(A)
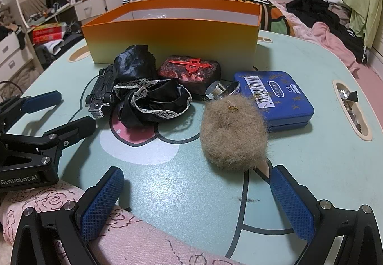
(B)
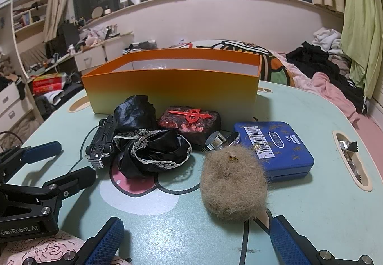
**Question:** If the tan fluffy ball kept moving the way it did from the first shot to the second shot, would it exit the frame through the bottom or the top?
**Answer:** the bottom

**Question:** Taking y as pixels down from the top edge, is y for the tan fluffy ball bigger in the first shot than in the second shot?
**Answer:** no

